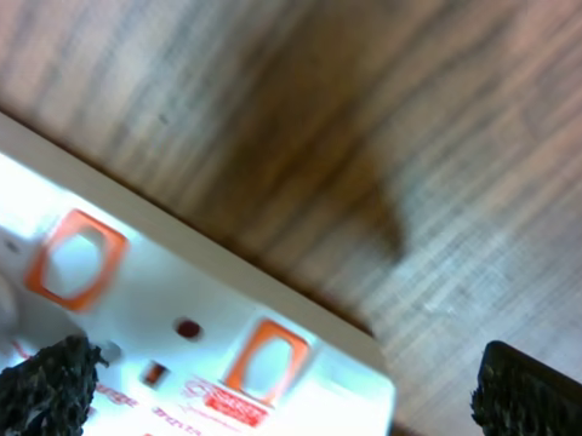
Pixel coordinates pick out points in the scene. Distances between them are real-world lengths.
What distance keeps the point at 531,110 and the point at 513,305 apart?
0.204 feet

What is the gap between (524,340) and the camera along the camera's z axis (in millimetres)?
132

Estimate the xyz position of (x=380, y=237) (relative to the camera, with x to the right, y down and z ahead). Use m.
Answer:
(0.026, 0.006, 0.115)

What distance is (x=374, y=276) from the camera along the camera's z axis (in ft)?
0.395

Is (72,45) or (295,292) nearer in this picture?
(72,45)

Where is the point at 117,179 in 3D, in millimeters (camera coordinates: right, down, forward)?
(-47, -10, 106)

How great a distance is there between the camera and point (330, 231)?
0.374 feet

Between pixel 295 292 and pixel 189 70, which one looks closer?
pixel 189 70

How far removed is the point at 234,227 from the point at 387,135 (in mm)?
49

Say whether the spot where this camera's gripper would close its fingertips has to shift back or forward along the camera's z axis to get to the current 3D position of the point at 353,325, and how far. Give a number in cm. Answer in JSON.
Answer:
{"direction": "forward", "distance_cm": 3.2}

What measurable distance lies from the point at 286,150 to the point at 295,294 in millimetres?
42

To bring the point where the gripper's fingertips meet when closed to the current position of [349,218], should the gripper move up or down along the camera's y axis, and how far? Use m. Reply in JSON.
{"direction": "up", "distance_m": 0.034}

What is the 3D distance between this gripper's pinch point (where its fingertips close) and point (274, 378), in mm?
12

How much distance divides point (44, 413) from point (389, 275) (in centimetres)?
9.3

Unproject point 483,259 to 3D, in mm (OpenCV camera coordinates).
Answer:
(59, 13, 119)

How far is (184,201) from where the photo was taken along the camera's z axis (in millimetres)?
109

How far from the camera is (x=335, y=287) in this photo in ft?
0.398

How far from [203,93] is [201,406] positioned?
0.265 feet

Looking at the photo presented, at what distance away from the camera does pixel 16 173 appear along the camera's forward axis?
0.084 metres

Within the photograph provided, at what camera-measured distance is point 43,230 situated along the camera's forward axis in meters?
0.087

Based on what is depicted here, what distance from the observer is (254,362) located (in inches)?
3.98

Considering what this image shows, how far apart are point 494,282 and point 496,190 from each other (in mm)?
31

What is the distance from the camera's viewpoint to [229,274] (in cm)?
10.2

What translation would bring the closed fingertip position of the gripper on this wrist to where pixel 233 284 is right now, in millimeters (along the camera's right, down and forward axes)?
(-14, -18, 4)
